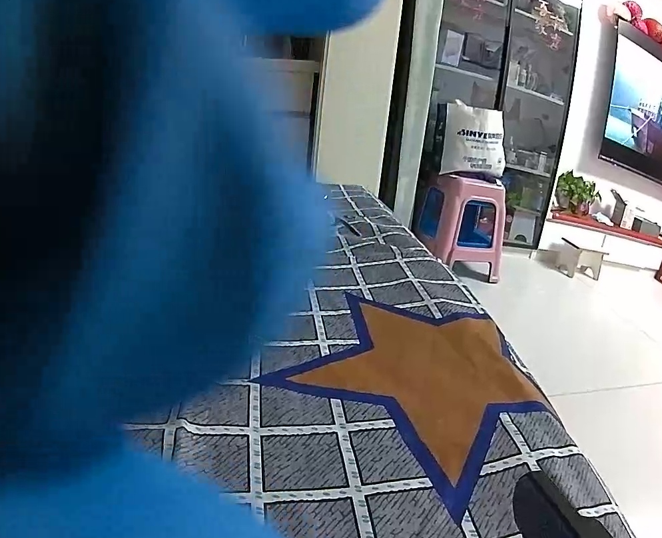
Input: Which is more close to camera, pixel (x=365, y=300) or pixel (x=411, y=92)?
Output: pixel (x=365, y=300)
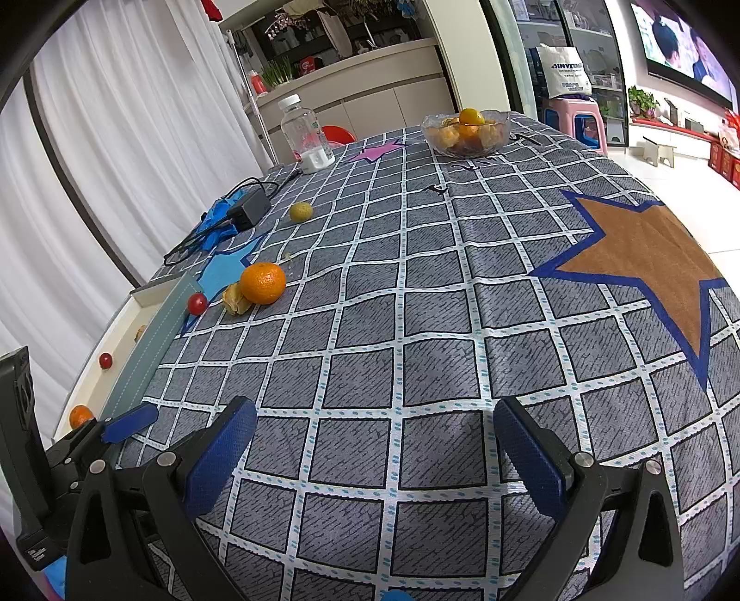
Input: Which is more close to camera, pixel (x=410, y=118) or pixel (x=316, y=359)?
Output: pixel (x=316, y=359)
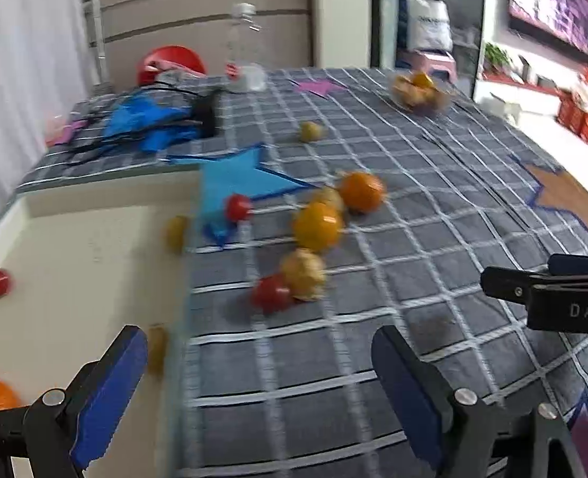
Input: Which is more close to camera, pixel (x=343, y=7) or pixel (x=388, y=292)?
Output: pixel (x=388, y=292)
